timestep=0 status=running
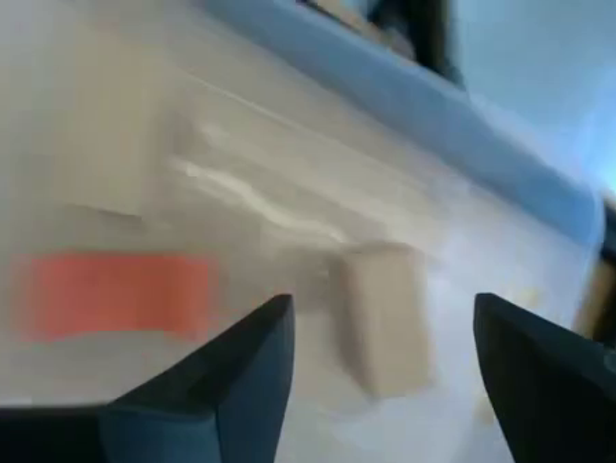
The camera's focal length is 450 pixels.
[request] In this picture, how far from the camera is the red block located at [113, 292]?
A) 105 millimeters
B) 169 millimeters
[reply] B)
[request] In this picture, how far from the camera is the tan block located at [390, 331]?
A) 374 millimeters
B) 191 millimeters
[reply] B)
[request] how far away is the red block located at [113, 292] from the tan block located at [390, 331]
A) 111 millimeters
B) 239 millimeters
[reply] A)
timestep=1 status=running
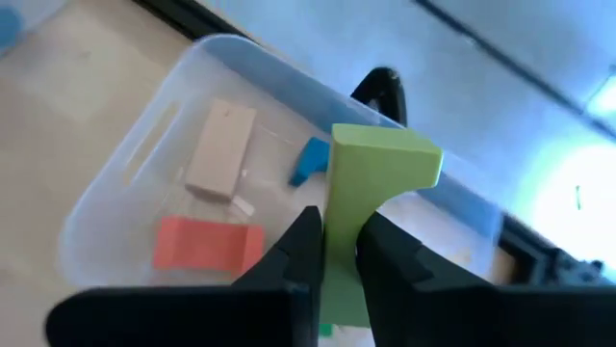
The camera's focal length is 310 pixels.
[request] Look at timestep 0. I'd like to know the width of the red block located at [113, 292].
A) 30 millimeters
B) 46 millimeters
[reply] A)
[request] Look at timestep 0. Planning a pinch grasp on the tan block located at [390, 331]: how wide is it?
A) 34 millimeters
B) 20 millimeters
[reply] A)
